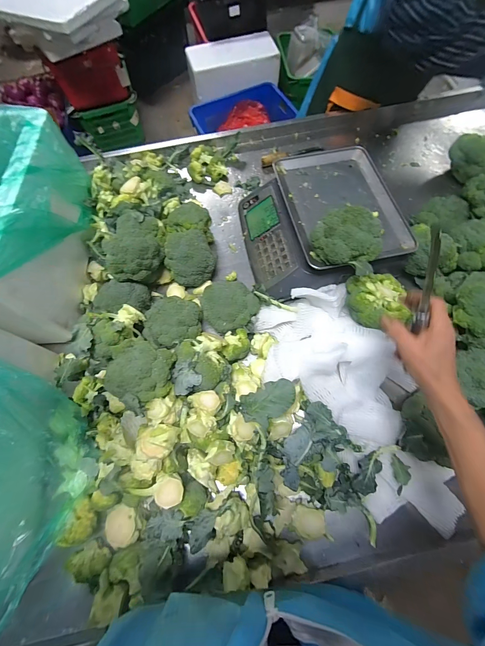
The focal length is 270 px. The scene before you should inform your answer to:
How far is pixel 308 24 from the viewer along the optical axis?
169.1 cm

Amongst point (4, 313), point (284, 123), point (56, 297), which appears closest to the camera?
point (4, 313)

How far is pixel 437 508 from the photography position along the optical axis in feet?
1.52

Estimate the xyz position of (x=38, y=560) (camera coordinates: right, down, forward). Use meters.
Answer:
(-0.305, 0.356, 0.406)

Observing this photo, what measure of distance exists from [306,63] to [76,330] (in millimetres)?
2215

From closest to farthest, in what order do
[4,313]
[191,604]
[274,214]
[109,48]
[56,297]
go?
[191,604], [4,313], [56,297], [274,214], [109,48]

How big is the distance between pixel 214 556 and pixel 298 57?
8.172ft

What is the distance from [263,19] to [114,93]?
0.98 meters

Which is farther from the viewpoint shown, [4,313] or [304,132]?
[304,132]

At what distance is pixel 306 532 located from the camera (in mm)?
436

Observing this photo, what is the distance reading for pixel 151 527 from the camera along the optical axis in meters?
0.46

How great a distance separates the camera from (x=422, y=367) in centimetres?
34.2

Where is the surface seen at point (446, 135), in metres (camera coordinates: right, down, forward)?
(0.615, -0.567, 0.816)

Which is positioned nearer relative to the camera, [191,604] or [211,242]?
[191,604]

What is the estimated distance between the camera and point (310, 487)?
0.47 m

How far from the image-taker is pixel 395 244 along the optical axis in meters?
0.58

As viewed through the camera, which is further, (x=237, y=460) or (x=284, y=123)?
(x=284, y=123)

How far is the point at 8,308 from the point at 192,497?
0.44m

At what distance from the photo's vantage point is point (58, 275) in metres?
0.57

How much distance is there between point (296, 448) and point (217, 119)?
1951 mm

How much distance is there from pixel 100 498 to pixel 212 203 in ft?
2.40

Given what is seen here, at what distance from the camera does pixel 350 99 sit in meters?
0.81

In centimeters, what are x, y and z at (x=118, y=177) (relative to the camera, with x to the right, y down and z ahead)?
(-30.3, -35.6, 66.3)
